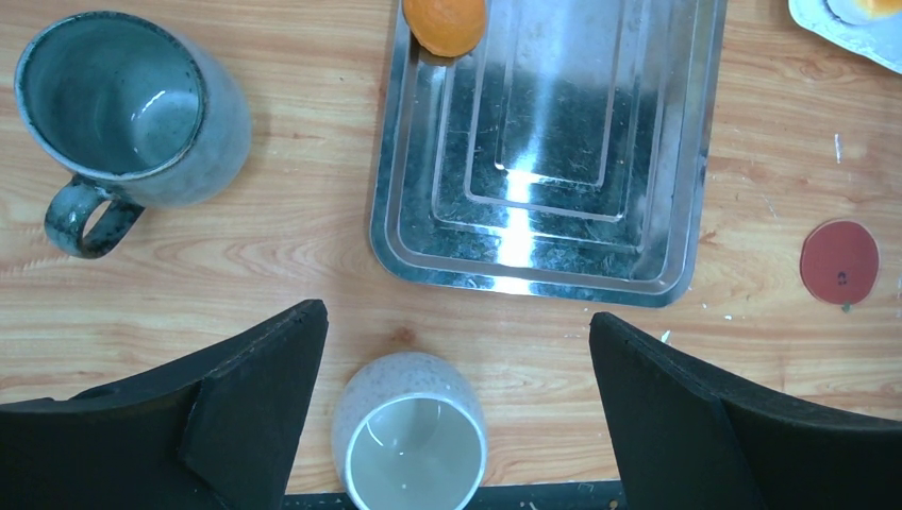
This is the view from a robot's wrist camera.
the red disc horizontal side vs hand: Right.
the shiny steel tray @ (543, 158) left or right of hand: Right.
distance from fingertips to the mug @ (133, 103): 26.9 cm.
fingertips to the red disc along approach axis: 19.3 cm.
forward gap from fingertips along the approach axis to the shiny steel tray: 20.5 cm.
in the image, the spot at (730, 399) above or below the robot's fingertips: Below.
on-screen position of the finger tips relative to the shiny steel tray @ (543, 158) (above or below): Below.
